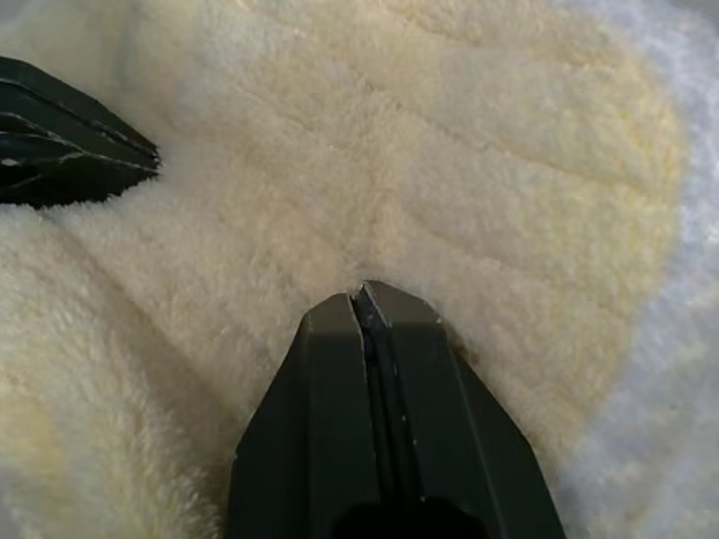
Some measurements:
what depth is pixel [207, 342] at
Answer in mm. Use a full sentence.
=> Looking through the camera, pixel [207, 342] is about 95 mm away.
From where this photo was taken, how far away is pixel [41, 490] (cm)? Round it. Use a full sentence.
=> Pixel [41, 490] sits 6 cm from the camera.
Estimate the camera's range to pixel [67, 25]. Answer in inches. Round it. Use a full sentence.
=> The distance between the lens and pixel [67, 25] is 6 in.
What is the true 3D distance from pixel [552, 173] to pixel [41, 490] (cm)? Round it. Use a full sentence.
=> In the real scene, pixel [552, 173] and pixel [41, 490] are separated by 7 cm, point to point.
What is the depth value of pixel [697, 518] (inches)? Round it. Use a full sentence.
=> From the lens, pixel [697, 518] is about 3 in away.
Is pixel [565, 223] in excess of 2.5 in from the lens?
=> yes
